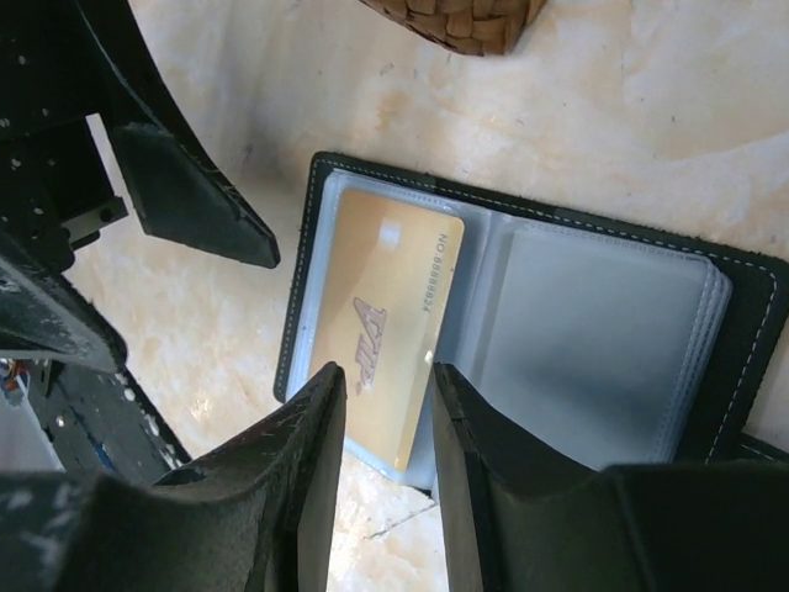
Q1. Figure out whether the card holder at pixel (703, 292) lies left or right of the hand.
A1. right

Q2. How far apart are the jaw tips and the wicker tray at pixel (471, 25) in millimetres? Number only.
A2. 96

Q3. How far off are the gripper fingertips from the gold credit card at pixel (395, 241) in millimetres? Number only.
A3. 47

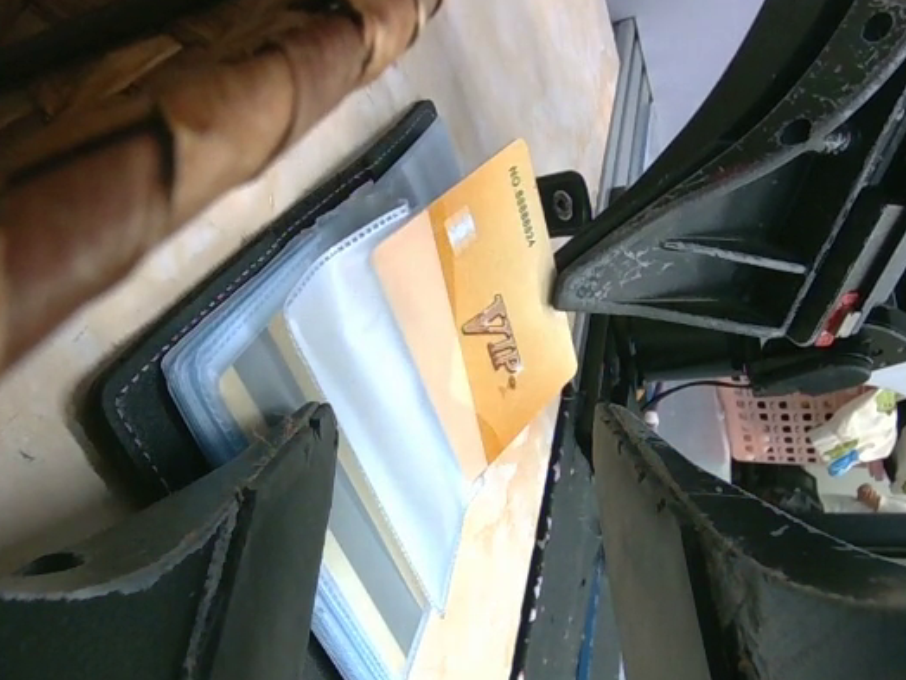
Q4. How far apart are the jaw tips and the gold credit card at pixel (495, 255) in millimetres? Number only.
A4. 61

